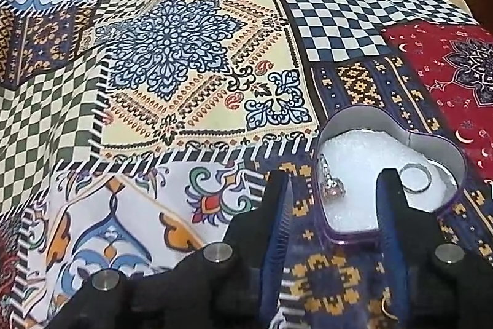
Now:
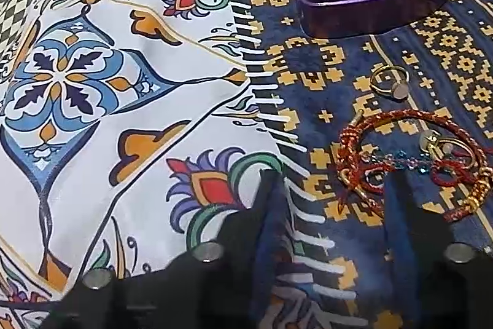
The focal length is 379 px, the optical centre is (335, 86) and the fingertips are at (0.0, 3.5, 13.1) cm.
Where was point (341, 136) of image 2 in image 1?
out of view
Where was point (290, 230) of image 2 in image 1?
out of view
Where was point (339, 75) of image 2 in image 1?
[355, 297]
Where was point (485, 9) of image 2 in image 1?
[486, 224]
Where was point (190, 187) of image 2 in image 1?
out of view
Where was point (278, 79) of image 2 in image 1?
[304, 305]
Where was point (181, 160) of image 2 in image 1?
out of view
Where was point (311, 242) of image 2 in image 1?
out of view
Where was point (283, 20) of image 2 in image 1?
[304, 233]
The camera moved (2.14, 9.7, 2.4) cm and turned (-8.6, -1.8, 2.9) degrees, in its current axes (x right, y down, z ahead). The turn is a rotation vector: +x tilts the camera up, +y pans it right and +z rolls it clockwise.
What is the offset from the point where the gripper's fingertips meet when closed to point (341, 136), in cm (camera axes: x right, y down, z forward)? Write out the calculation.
Same point in image 1: out of view, so can't triangulate
Depth by eye ≈ 15.7 cm
Right of the camera = (x - centre x) · depth / focal length = (341 - 335) · 15.7 / 379 = 0.2 cm
Down from the camera = (y - centre y) · depth / focal length = (136 - 86) · 15.7 / 379 = 2.1 cm
Offset = (right, down, depth) - fingertips = (0.2, 2.1, 15.7) - (0.0, 3.5, 13.1) = (0.2, -1.4, 2.6) cm
Would closing now pinch that exact spot? no
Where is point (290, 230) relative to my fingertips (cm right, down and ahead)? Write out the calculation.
Same point in image 1: out of view, so can't triangulate
Depth by eye ≈ 12.1 cm
Right of the camera ≈ -1.5 cm
Down from the camera ≈ 4.9 cm
Offset = (right, down, depth) - fingertips = (-1.5, 4.9, 12.1) - (0.0, 3.5, 13.1) = (-1.5, 1.4, -1.0) cm
Would closing now pinch that exact spot? maybe
